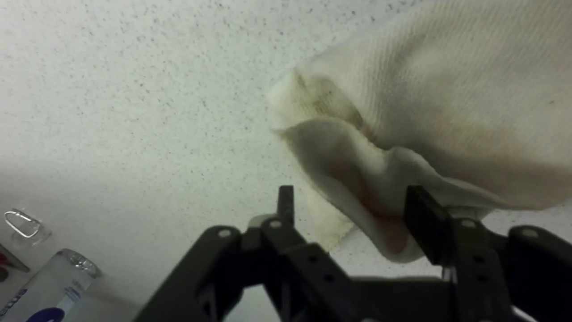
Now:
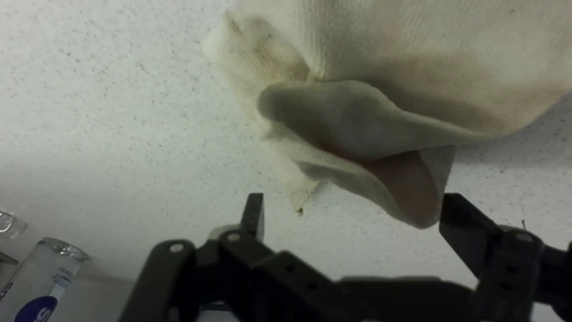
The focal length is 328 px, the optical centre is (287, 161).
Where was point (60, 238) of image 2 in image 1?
[79, 251]
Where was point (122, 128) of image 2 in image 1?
[170, 154]
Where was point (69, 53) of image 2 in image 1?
[141, 84]
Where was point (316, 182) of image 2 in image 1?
[348, 228]
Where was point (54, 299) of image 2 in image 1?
[62, 312]
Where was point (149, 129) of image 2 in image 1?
[195, 158]
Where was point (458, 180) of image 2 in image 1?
hidden
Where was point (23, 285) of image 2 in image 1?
[36, 293]
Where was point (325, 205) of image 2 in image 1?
[350, 251]
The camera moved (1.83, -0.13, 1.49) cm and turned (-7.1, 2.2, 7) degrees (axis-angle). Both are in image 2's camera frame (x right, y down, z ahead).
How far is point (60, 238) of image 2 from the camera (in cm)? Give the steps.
Match in image 1: (79, 251)
Lens distortion: small
Corrected for the turn = (79, 251) rotated by (7.1, -2.2, -7) degrees = (78, 235)
Parallax in x = 78 − 60 = 18 px
Pixels from centre = 78 − 287 = -209 px
Depth = (focal length × move right − pixels from centre × move ahead) / parallax = (328 × 1.83 − (-209) × 1.49) / 18 = (600.24 − (-311.41)) / 18 = 911.65 / 18 = 50.6 cm
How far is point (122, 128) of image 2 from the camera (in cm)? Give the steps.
Match in image 1: (170, 154)
Lens distortion: small
Corrected for the turn = (170, 154) rotated by (7.1, -2.2, -7) degrees = (152, 128)
Parallax in x = 152 − 122 = 30 px
Pixels from centre = 152 − 287 = -135 px
Depth = (focal length × move right − pixels from centre × move ahead) / parallax = (328 × 1.83 − (-135) × 1.49) / 30 = (600.24 − (-201.15)) / 30 = 801.39 / 30 = 26.7 cm
